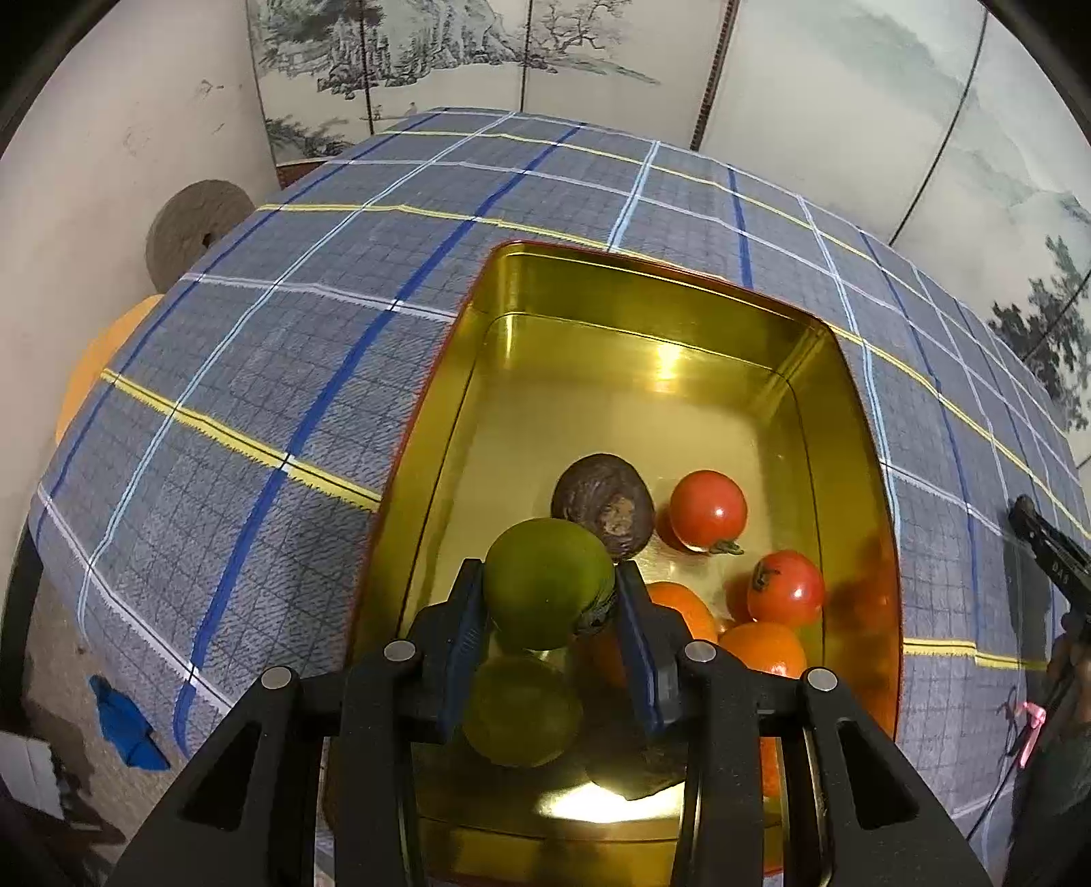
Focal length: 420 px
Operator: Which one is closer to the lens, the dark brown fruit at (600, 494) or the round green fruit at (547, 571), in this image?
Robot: round green fruit
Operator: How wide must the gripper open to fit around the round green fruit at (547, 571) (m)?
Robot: 0.034
